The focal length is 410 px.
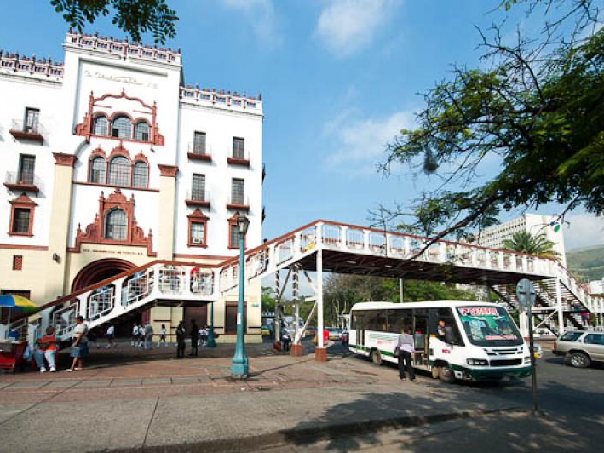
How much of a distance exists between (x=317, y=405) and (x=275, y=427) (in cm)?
185

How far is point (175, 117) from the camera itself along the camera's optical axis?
2874 cm

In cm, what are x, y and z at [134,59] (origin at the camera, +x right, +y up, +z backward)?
(-1153, 1149, -2833)

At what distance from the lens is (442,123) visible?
5651mm

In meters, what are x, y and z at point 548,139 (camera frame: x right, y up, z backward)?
(3.12, 1.11, -5.24)

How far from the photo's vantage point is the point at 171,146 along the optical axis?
28303 mm

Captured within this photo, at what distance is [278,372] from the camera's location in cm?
1340

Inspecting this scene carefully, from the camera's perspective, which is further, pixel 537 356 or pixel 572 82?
pixel 537 356

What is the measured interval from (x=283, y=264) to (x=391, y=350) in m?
5.75

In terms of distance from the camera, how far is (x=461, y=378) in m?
12.5

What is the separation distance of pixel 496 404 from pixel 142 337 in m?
19.9

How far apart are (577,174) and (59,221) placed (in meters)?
26.8

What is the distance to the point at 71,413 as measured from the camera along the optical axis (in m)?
7.29

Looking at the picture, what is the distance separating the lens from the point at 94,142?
87.7 ft

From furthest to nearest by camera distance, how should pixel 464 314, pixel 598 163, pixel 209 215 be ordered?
pixel 209 215, pixel 464 314, pixel 598 163

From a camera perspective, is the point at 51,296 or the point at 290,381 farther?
the point at 51,296

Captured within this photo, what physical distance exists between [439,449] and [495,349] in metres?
6.87

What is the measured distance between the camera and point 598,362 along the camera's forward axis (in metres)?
16.2

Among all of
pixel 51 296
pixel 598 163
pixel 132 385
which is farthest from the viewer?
pixel 51 296

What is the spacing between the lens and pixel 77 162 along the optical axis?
26.2 meters

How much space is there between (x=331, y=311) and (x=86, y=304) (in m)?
49.3

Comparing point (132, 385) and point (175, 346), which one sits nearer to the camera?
point (132, 385)

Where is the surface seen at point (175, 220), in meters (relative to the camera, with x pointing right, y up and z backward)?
(-8.47, 0.37, -27.71)
